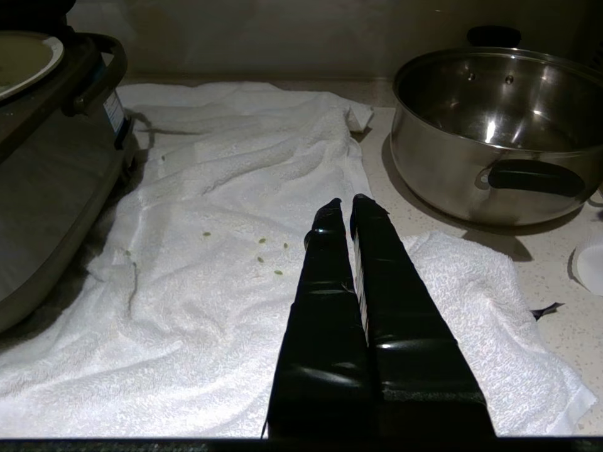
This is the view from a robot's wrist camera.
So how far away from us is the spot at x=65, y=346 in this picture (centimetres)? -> 35.3 centimetres
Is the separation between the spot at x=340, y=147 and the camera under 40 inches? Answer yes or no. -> yes
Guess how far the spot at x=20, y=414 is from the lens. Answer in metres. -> 0.317 metres
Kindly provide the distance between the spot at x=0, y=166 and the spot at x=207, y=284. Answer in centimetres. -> 18.4 centimetres
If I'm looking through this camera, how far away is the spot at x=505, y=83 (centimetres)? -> 52.0 centimetres
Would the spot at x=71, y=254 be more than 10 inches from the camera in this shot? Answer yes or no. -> yes
